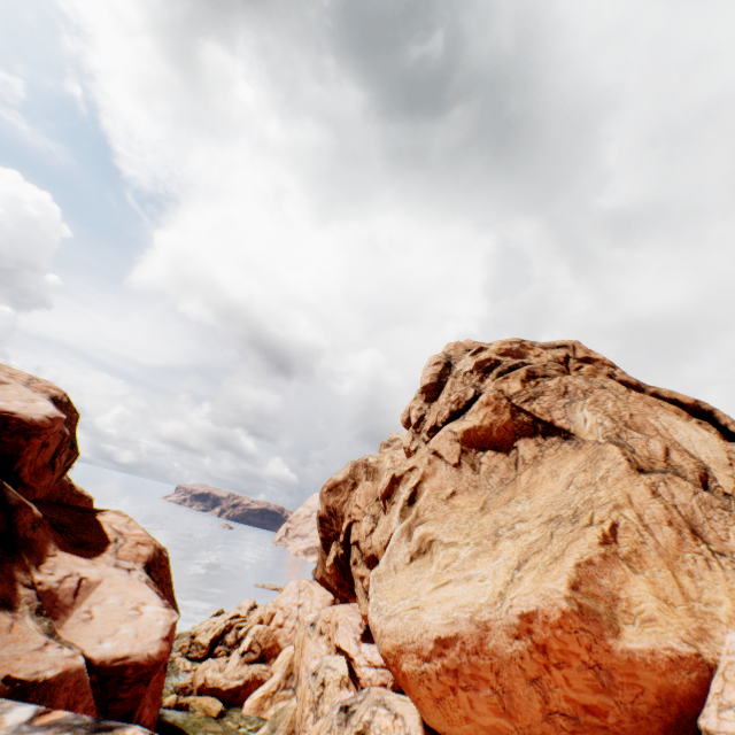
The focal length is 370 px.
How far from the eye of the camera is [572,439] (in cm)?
2141

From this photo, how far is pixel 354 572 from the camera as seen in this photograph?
24.0 metres

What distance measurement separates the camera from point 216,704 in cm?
3356

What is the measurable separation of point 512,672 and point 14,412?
29.1 metres

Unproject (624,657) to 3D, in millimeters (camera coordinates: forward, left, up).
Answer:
(11977, -8365, -9450)

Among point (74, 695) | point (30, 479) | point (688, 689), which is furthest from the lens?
point (30, 479)

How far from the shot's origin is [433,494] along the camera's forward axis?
800 inches

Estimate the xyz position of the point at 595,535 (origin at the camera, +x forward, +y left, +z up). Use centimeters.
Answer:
(1468, -911, -672)

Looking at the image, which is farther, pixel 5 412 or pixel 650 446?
pixel 5 412

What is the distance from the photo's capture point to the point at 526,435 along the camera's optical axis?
22391 millimetres

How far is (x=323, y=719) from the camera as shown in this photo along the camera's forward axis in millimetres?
17094

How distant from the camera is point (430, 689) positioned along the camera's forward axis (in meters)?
12.7

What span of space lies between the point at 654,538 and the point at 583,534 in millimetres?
2857

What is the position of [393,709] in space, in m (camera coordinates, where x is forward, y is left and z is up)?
(15.03, -1.06, -13.97)

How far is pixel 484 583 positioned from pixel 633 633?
487cm

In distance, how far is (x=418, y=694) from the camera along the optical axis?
12914 millimetres

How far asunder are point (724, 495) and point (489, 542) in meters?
12.3

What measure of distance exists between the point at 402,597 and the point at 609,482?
35.6 feet

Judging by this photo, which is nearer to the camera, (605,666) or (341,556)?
(605,666)

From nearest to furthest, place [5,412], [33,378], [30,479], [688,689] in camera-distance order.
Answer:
1. [688,689]
2. [5,412]
3. [30,479]
4. [33,378]

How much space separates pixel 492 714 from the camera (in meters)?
12.4

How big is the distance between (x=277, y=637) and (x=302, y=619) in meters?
4.03

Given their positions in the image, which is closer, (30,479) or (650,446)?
(650,446)
